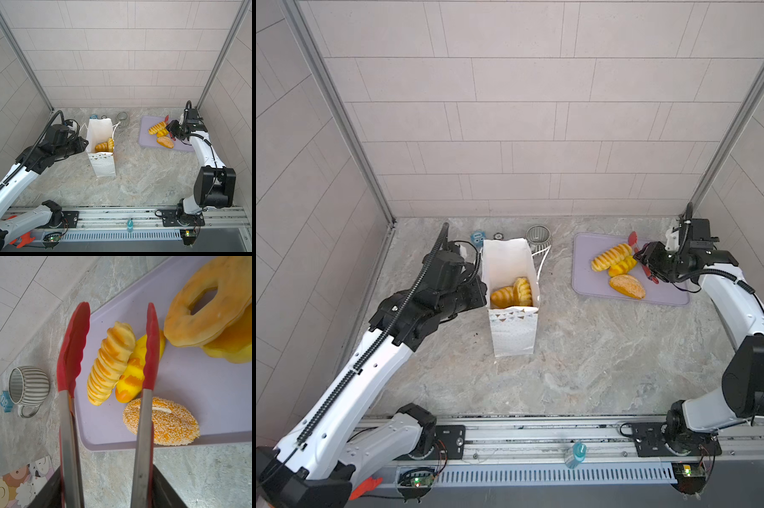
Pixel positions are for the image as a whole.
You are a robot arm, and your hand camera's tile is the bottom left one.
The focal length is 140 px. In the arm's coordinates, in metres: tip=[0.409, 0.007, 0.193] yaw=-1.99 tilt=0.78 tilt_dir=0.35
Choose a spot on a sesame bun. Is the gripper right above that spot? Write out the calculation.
Sesame bun: pixel (169, 424)
Where the gripper would land: (104, 473)
Error right in the image ~ 0.020 m
Error up in the image ~ 0.017 m
Image right, in the arm's axes = (cos(yaw), sin(yaw)) = (cos(-1.99), sin(-1.99)) = (-0.407, -0.913)
Image up, in the arm's axes = (-sin(yaw), cos(yaw)) = (0.913, -0.407)
Move = error right * image right + error up * image up = 0.020 * (-0.407, -0.913) + 0.017 * (0.913, -0.407) = (0.007, -0.025) m
Goal = tip + move = (0.409, 0.007) + (0.007, -0.025) = (0.416, -0.018) m
Length of the move = sqrt(0.007**2 + (-0.025)**2) = 0.026 m
Lined up (within 0.02 m)? 0.026 >= 0.02, so no
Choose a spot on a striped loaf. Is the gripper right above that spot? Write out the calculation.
Striped loaf: pixel (132, 378)
Where the gripper would land: (104, 473)
Error right in the image ~ -0.036 m, after correcting for the viewing angle (in raw pixels, the point is right of the landing spot)
Error up in the image ~ 0.079 m
Image right, in the arm's axes = (cos(yaw), sin(yaw)) = (cos(-1.99), sin(-1.99)) = (-0.407, -0.913)
Image up, in the arm's axes = (-sin(yaw), cos(yaw)) = (0.913, -0.407)
Move = error right * image right + error up * image up = -0.036 * (-0.407, -0.913) + 0.079 * (0.913, -0.407) = (0.087, 0.001) m
Goal = tip + move = (0.409, 0.007) + (0.087, 0.001) = (0.496, 0.008) m
Length of the move = sqrt(0.087**2 + 0.001**2) = 0.087 m
Lined up (within 0.02 m)? 0.087 >= 0.02, so no
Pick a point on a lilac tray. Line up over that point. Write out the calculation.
Lilac tray: pixel (228, 398)
Where the gripper would land: (104, 473)
Error right in the image ~ 0.086 m
Error up in the image ~ 0.048 m
Image right, in the arm's axes = (cos(yaw), sin(yaw)) = (cos(-1.99), sin(-1.99)) = (-0.407, -0.913)
Image up, in the arm's axes = (-sin(yaw), cos(yaw)) = (0.913, -0.407)
Move = error right * image right + error up * image up = 0.086 * (-0.407, -0.913) + 0.048 * (0.913, -0.407) = (0.009, -0.098) m
Goal = tip + move = (0.409, 0.007) + (0.009, -0.098) = (0.418, -0.091) m
Length of the move = sqrt(0.009**2 + (-0.098)**2) = 0.098 m
Lined up already (within 0.02 m)? 0.098 >= 0.02, so no
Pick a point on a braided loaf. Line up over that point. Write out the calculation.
Braided loaf: pixel (110, 362)
Where the gripper would land: (104, 473)
Error right in the image ~ -0.055 m, after correcting for the viewing angle (in raw pixels, the point is right of the landing spot)
Error up in the image ~ 0.098 m
Image right, in the arm's axes = (cos(yaw), sin(yaw)) = (cos(-1.99), sin(-1.99)) = (-0.407, -0.913)
Image up, in the arm's axes = (-sin(yaw), cos(yaw)) = (0.913, -0.407)
Move = error right * image right + error up * image up = -0.055 * (-0.407, -0.913) + 0.098 * (0.913, -0.407) = (0.112, 0.010) m
Goal = tip + move = (0.409, 0.007) + (0.112, 0.010) = (0.521, 0.017) m
Length of the move = sqrt(0.112**2 + 0.010**2) = 0.112 m
Lined up already (within 0.02 m)? 0.112 >= 0.02, so no
